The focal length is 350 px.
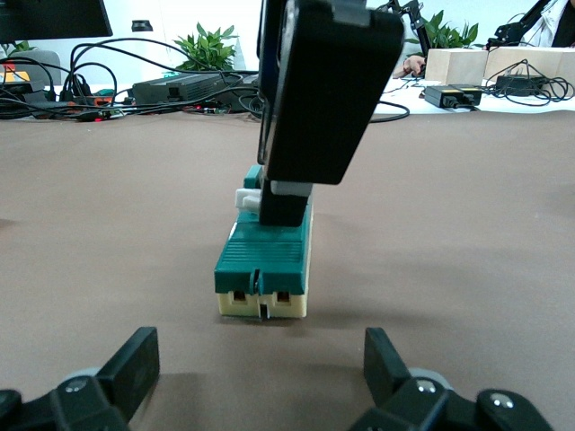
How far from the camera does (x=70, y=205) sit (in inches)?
12.10

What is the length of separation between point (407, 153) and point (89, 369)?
1.221 feet

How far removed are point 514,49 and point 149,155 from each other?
2.918ft

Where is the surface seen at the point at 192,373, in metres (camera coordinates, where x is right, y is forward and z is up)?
(-0.041, 0.145, -0.065)

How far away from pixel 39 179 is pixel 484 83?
1.00 m

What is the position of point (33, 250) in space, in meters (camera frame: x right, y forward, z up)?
(-0.179, 0.241, -0.021)

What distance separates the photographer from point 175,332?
16.7cm

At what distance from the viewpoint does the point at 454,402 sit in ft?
0.34

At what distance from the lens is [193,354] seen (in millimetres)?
155

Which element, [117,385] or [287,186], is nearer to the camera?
[117,385]

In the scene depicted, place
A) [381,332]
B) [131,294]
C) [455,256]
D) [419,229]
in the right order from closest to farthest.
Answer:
[381,332]
[131,294]
[455,256]
[419,229]

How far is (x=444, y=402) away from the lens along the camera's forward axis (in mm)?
98

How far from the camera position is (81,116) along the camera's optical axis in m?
0.65

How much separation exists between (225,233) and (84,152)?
1.067ft

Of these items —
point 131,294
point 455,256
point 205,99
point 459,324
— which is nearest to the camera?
point 459,324

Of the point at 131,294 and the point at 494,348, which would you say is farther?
the point at 131,294

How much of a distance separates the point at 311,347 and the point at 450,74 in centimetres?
95.3

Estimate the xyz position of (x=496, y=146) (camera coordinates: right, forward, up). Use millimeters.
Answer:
(252, 422, 89)

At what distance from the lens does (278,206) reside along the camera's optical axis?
0.18 meters

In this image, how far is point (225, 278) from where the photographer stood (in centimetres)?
16.4

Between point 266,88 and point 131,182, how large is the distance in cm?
25.0

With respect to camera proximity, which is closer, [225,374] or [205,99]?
[225,374]

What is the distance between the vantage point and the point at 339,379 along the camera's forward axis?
0.14 metres
